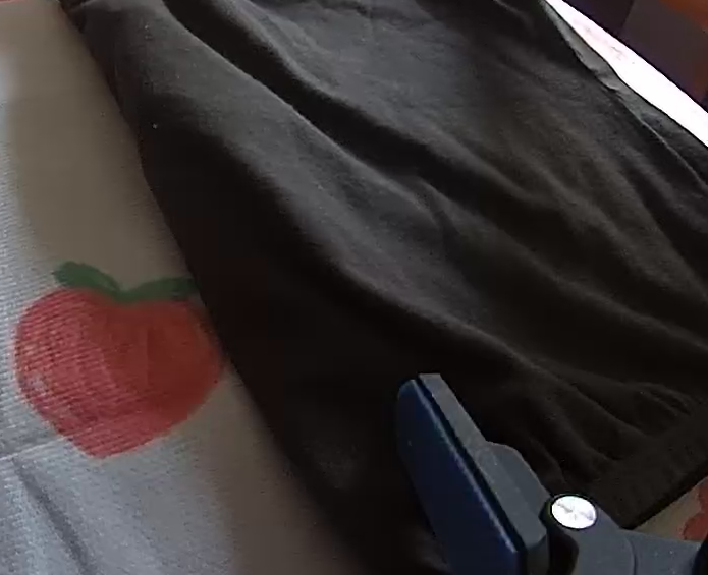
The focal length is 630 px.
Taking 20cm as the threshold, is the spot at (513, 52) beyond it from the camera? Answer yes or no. Yes.
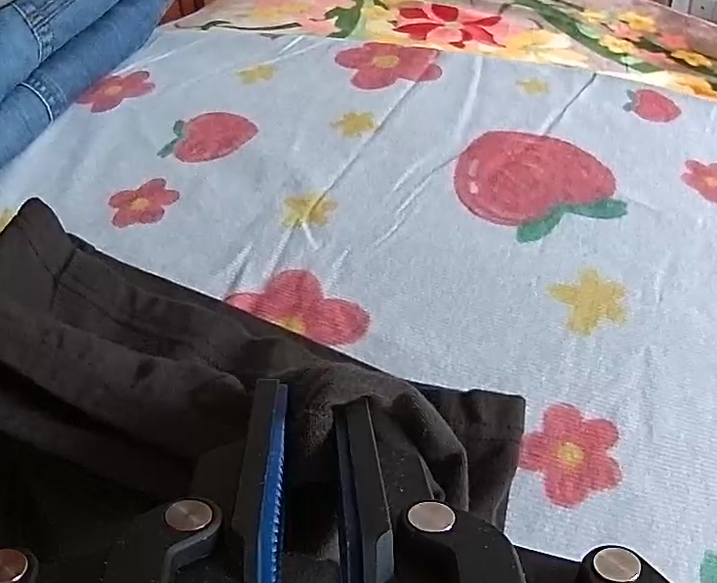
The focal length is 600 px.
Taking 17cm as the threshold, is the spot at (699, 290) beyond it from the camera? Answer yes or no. Yes.
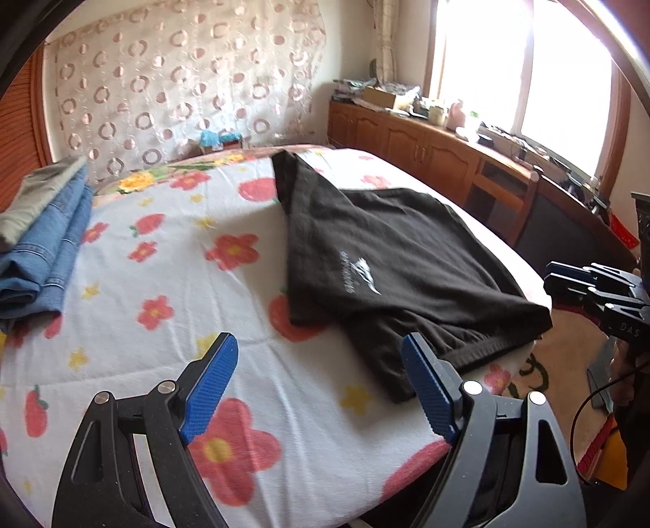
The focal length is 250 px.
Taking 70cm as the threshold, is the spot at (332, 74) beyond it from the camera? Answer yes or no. Yes.
